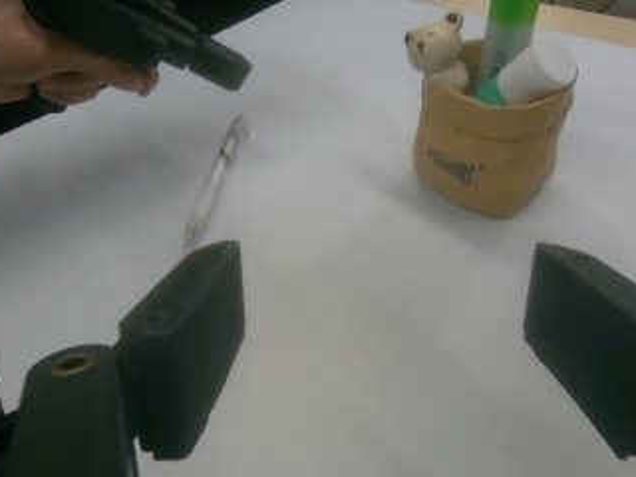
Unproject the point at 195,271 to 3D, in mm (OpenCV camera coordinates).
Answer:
(-24, 6, 87)

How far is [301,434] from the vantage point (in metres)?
0.194

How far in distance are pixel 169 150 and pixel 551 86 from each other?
29.5 centimetres

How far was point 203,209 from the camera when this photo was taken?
304mm

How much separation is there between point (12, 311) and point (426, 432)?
0.262 m

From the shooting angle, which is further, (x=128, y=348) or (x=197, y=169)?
(x=197, y=169)

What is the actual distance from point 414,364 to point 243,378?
85 mm

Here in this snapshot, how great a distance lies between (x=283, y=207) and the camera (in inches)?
11.71

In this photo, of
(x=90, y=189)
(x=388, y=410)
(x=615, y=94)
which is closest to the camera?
(x=388, y=410)

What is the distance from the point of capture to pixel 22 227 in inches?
13.40

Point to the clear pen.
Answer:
(215,183)

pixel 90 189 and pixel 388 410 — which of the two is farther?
pixel 90 189

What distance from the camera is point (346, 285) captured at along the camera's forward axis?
0.244 meters

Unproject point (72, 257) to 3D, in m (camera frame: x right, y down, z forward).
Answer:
(-0.168, 0.013, 0.306)

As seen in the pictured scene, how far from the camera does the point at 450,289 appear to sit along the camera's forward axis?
228 mm

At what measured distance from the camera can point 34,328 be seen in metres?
0.270

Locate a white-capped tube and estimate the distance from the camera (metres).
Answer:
[533,74], 0.194 metres

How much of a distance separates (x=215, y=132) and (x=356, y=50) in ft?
0.553

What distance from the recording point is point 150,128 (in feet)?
1.328

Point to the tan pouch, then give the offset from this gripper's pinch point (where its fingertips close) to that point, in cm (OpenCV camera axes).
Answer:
[489, 150], offset (7.3, -5.2, 10.7)

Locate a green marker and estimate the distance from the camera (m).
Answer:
[509, 30], 0.218 m
